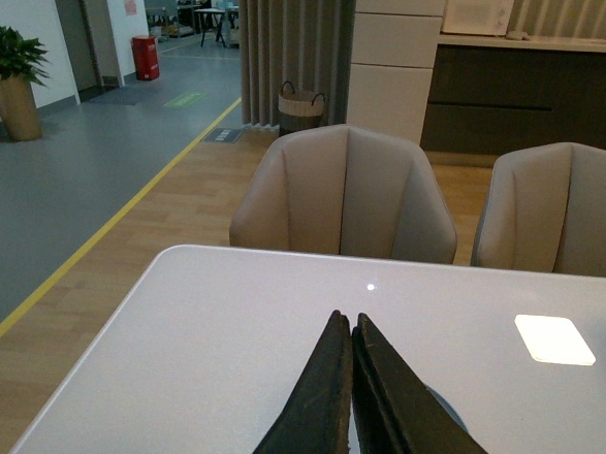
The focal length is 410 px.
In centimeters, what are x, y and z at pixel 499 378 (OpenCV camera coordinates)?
(26.0, 20.0, 53.1)

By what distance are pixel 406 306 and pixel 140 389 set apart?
40.6 cm

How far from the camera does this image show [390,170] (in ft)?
2.881

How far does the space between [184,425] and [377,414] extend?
46.4 cm

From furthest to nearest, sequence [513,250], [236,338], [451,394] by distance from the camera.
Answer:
[513,250] → [236,338] → [451,394]

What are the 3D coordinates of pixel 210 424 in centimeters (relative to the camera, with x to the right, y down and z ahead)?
(-10.7, 22.8, 46.7)

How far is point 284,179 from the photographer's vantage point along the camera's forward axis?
888 mm

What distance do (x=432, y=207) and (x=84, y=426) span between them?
0.690 m

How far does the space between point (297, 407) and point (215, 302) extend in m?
0.620

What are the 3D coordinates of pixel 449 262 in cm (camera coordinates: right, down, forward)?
(29.7, 7.2, 82.6)

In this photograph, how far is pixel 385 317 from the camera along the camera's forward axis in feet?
2.098

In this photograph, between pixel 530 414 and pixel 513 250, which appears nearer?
pixel 530 414

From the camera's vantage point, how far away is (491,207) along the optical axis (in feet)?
2.748

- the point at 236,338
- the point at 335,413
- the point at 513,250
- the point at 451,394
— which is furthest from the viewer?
the point at 513,250

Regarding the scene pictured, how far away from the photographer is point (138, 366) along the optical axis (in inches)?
21.37

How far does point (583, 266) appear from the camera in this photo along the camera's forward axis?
898mm

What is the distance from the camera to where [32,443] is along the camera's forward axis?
0.447 metres

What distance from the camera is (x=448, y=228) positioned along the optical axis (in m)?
0.824

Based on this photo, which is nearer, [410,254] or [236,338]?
[236,338]

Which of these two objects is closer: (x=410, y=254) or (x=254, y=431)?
(x=254, y=431)

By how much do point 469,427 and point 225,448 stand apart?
0.916 feet

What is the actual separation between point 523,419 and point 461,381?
0.263 feet

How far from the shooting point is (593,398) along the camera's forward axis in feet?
1.647
